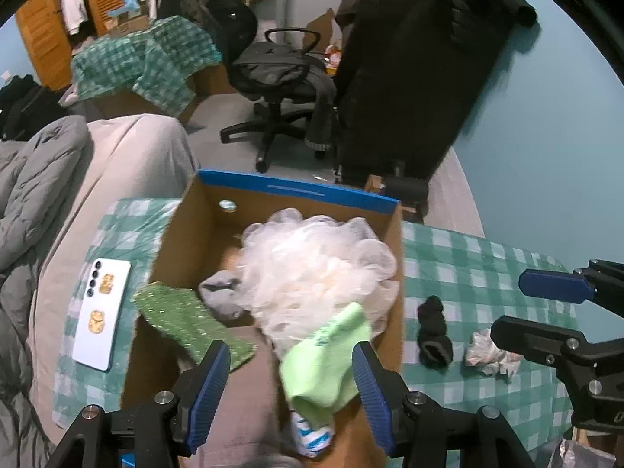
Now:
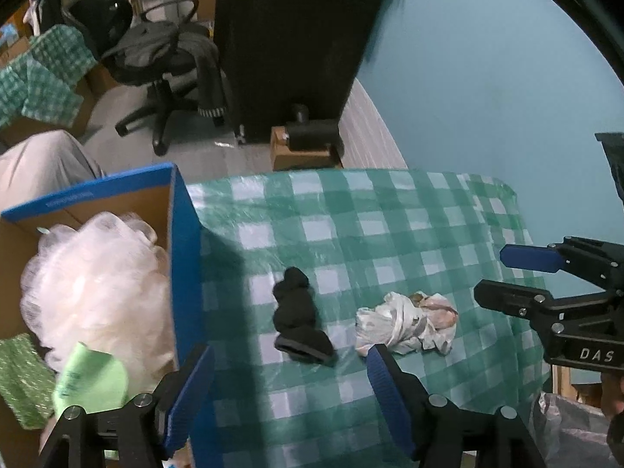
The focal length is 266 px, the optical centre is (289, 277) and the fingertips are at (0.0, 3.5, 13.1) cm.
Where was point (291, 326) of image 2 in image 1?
[434, 334]
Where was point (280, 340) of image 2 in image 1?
[430, 342]
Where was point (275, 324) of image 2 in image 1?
[419, 333]
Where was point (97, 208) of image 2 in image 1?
[320, 208]
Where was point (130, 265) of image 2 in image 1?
[379, 261]
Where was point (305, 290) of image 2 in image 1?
[441, 313]
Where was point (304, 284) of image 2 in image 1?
[440, 309]
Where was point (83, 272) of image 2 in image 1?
[338, 255]
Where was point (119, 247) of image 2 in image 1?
[372, 246]
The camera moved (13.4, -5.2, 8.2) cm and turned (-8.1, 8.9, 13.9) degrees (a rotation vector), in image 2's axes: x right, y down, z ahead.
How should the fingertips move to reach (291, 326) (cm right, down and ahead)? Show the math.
Match in image 1: (434, 334)
Lens distortion: too large to triangulate
Estimated depth ≈ 22.5 cm
Right of the camera = (x - centre x) * depth / focal length = (291 - 289) * 22.5 / 266 = 0.2 cm
Down from the camera = (y - centre y) * depth / focal length = (326 - 277) * 22.5 / 266 = 4.1 cm
From the fingertips = (right, down, depth) - fingertips = (0.2, 4.1, 22.5) - (0.0, 3.5, 13.1) = (0.2, 0.6, 9.4) cm
Would the fingertips close on that exact spot? no
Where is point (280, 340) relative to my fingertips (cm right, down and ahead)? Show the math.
Match in image 1: (430, 342)
Lens distortion: too large to triangulate
Estimated depth ≈ 21.4 cm
Right of the camera = (x - centre x) * depth / focal length = (280 - 289) * 21.4 / 266 = -0.7 cm
Down from the camera = (y - centre y) * depth / focal length = (340 - 277) * 21.4 / 266 = 5.1 cm
From the fingertips = (right, down, depth) - fingertips = (-0.7, 5.1, 21.4) - (0.0, 3.5, 13.1) = (-0.7, 1.6, 8.3) cm
Would the fingertips close on that exact spot? no
